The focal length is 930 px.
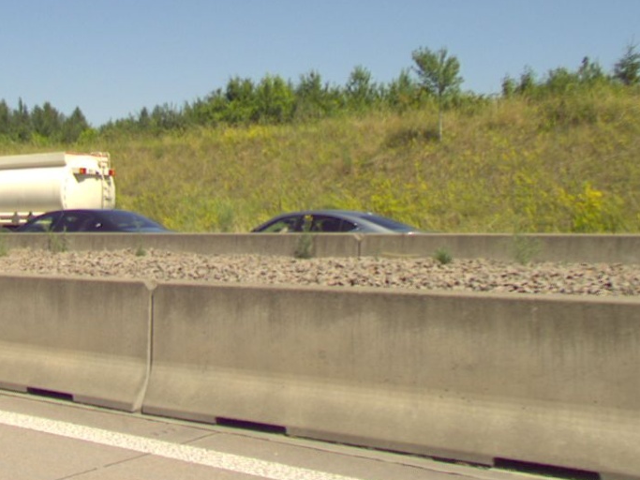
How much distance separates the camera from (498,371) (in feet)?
20.1

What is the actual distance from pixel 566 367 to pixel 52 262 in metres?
6.46

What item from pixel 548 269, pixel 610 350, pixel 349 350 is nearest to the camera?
pixel 610 350

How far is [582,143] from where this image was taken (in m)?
33.3

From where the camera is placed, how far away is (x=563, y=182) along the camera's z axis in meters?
32.0

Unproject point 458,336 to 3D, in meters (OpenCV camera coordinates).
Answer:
(0.84, 0.59, 6.26)

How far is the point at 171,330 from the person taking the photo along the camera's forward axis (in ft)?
23.7

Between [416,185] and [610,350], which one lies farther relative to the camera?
[416,185]

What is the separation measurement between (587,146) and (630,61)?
2617cm

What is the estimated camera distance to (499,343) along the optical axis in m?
6.14

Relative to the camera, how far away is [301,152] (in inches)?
1549

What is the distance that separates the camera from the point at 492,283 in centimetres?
765

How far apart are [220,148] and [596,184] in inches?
663

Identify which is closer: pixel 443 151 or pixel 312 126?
pixel 443 151

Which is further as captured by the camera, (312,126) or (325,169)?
(312,126)

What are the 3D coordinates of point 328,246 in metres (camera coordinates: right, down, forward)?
(0.05, 0.06, 9.83)

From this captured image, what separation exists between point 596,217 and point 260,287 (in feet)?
73.7

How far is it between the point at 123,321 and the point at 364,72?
61609 mm

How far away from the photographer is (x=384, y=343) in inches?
255

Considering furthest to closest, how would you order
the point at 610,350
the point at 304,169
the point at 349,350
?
1. the point at 304,169
2. the point at 349,350
3. the point at 610,350

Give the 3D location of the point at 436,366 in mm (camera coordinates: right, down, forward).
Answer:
(707, 779, 6278)

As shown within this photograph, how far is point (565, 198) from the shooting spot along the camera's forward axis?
31.0 m

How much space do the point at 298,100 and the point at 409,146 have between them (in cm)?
950
